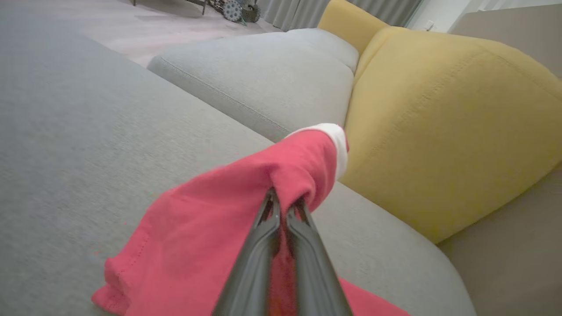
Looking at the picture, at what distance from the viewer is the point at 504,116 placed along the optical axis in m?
0.341

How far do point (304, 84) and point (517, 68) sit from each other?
0.511 m

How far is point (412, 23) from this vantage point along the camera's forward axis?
239.5 cm

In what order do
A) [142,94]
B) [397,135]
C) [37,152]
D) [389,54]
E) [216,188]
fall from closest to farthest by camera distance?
1. [216,188]
2. [37,152]
3. [142,94]
4. [397,135]
5. [389,54]

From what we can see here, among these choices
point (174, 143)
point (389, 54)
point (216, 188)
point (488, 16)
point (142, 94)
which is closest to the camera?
point (216, 188)

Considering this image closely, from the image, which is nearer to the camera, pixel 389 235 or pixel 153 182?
pixel 153 182

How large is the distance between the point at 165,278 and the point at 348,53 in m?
2.047

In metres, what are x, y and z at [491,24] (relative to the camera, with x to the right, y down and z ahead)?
(0.908, -0.653, 0.873)

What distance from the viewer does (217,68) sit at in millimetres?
567

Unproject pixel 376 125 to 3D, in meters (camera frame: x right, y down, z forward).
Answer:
(0.207, -0.110, 0.471)

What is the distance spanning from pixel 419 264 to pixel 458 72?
1.064ft

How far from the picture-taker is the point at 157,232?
0.502 feet

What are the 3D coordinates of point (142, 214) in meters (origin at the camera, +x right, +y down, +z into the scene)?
(-0.132, 0.037, 0.204)

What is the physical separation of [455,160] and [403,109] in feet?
0.448

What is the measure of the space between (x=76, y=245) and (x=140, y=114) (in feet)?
0.643

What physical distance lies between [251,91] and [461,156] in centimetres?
47.7

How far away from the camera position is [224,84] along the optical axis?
54.4cm

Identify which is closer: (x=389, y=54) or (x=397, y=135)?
(x=397, y=135)

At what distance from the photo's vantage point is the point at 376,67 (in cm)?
90.8

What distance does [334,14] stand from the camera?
2.278m

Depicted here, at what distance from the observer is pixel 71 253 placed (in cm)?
16.4

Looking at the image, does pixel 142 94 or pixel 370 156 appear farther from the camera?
pixel 370 156

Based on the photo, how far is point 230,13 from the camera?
238.4 centimetres
